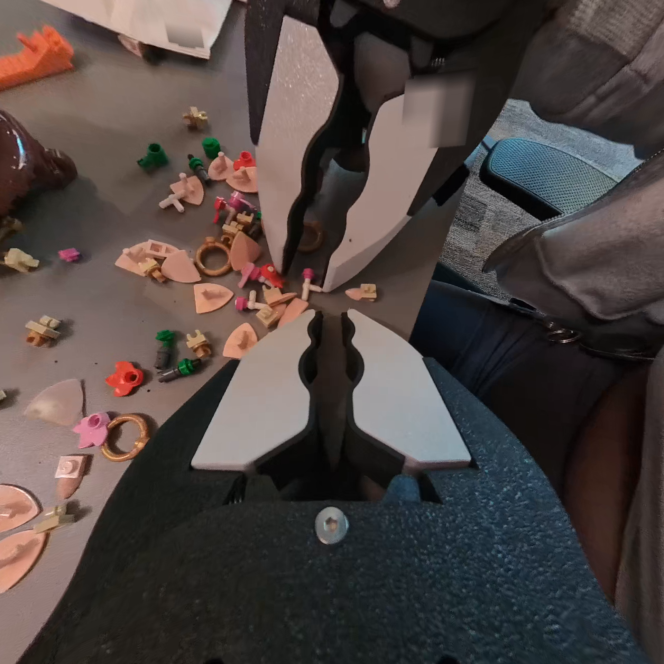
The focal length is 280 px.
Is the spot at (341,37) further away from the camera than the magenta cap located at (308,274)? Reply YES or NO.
NO.
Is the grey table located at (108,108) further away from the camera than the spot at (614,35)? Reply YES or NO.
YES.
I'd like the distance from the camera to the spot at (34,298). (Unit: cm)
13.2cm.
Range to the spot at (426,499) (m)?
0.061m.
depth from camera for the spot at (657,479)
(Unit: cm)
12.7cm.
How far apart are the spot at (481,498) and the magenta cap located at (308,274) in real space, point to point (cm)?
11.9cm.
